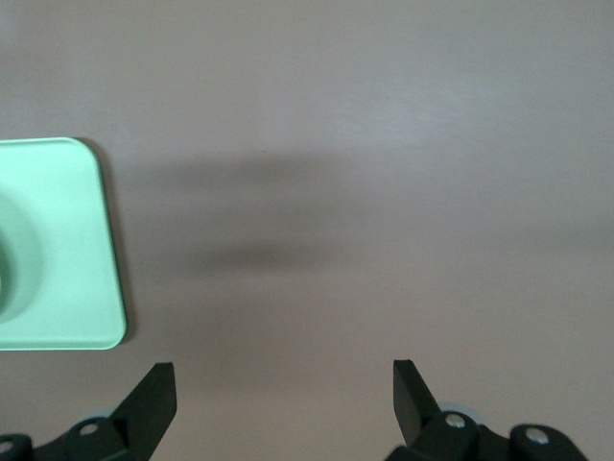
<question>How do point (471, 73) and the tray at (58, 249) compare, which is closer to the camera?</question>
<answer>Point (471, 73)</answer>
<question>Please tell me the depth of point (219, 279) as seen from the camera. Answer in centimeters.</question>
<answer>45.4 centimeters</answer>
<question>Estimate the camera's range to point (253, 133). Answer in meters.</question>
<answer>0.410 meters</answer>
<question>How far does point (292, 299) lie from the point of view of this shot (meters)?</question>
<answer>0.453 meters</answer>
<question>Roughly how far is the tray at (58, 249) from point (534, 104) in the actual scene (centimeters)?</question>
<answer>57.3 centimeters</answer>
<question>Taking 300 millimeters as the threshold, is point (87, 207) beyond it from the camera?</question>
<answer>Yep</answer>
